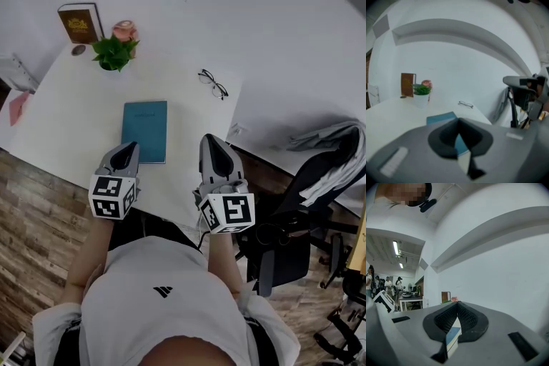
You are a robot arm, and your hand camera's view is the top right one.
**Question:** Relative to the camera, is the notebook seen at column 440, row 118 nearer than the spot at column 469, row 52?
(A) No
(B) Yes
**Answer:** B

**Question:** How far off is the spot at column 469, row 52 from the notebook seen at column 440, row 118?
(A) 40.0 inches
(B) 23.7 inches
**Answer:** B

**Question:** Which one is more distant from the lens: the spot at column 481, row 101 or the spot at column 460, row 63?
(A) the spot at column 460, row 63
(B) the spot at column 481, row 101
**Answer:** B

**Question:** Could you estimate how far the spot at column 460, row 89 is from the camera?
(A) 20.5 inches
(B) 71.1 inches
(C) 132.2 inches
(D) 38.2 inches
**Answer:** A

**Question:** Could you tell me how far apart the spot at column 460, row 63 and the spot at column 424, row 97 really are?
(A) 3.5 inches
(B) 7.6 inches
(C) 35.7 inches
(D) 16.5 inches
**Answer:** D

**Question:** What's nearer the camera in this picture, the spot at column 487, row 116 or the spot at column 424, row 97?
(A) the spot at column 487, row 116
(B) the spot at column 424, row 97
**Answer:** B

**Question:** Estimate depth: the spot at column 481, row 84.
(A) 21.4 inches
(B) 35.4 inches
(C) 12.9 inches
**Answer:** A

**Question:** What's the length of the vector from the spot at column 481, row 101 to the spot at column 487, row 116?
(A) 11.1 inches
(B) 5.7 inches
(C) 21.6 inches
**Answer:** A

